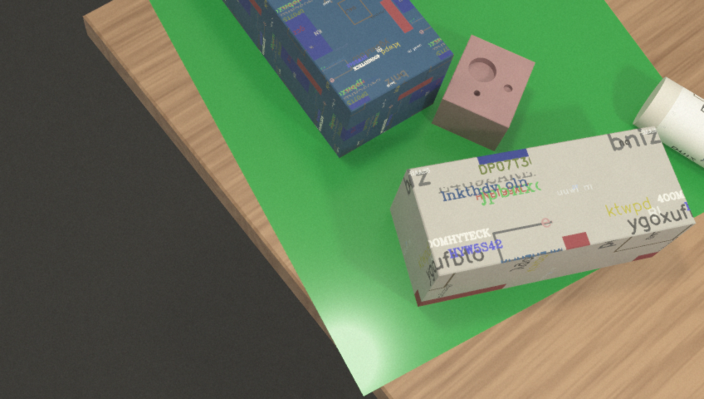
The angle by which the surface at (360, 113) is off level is 90 degrees.
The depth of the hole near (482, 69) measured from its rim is 0.7 cm.
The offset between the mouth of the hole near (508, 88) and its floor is 0.4 cm.
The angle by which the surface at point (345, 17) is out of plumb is 90 degrees.
